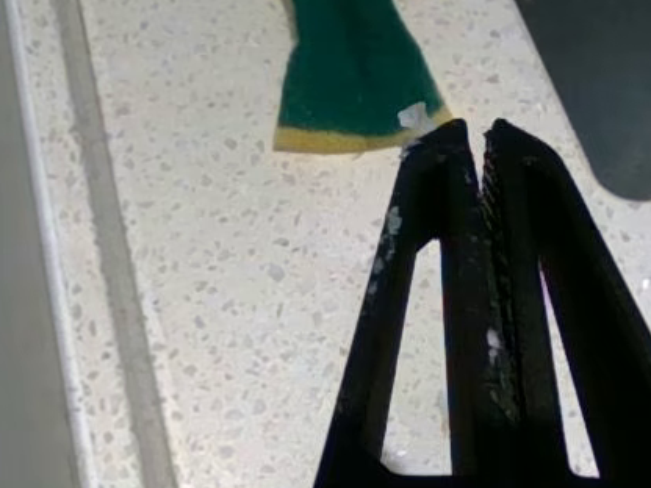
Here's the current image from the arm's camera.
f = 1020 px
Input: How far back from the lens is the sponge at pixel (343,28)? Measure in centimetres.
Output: 36.1 cm.
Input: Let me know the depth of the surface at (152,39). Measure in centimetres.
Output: 38.9 cm.
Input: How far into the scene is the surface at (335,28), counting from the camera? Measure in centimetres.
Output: 36.1 cm.
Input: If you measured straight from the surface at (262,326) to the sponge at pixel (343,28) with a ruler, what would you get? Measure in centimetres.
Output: 11.0 cm.
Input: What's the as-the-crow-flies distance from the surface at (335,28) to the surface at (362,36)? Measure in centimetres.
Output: 1.0 cm.
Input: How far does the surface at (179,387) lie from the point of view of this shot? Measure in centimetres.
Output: 32.9 cm.
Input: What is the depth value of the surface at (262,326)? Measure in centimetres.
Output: 33.6 cm.
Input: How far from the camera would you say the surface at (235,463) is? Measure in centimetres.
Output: 31.6 cm.
